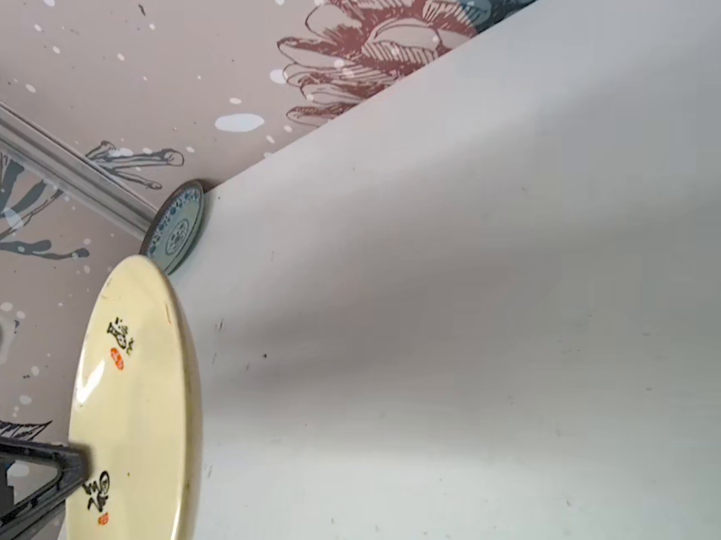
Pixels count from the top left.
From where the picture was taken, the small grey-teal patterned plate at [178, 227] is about 30 in away.
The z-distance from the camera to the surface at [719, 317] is 12 in.
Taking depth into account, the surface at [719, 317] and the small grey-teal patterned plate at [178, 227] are 25 in apart.
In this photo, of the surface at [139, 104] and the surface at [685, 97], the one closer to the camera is the surface at [685, 97].
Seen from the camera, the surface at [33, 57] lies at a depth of 25 in.
